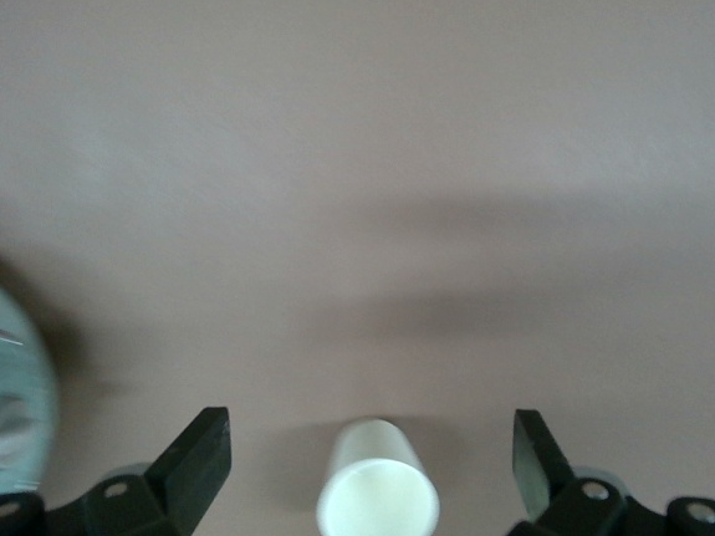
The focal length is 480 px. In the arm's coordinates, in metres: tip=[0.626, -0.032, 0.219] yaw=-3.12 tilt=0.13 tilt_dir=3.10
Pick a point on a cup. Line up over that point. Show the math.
Cup: pixel (379, 501)
Spot straight below the gripper: (351, 304)
Gap right in the picture ≈ 0.012 m
Gap up in the picture ≈ -0.119 m
Picture right, in the arm's axes = (cos(yaw), sin(yaw)) = (cos(-3.12), sin(-3.12)) = (-1.000, -0.022)
Picture up, in the arm's axes = (-sin(yaw), cos(yaw)) = (0.022, -1.000)
Move = gap right · picture right + gap up · picture up = 0.012 · (-1.000, -0.022) + (-0.119) · (0.022, -1.000) = (-0.015, 0.119) m
Goal = tip + move = (0.626, -0.032) + (-0.015, 0.119) = (0.611, 0.087) m
Distance to move = √((-0.015)² + 0.119²) = 0.120 m
Already lined up (within 0.02 m)? 0.120 ≥ 0.02, so no
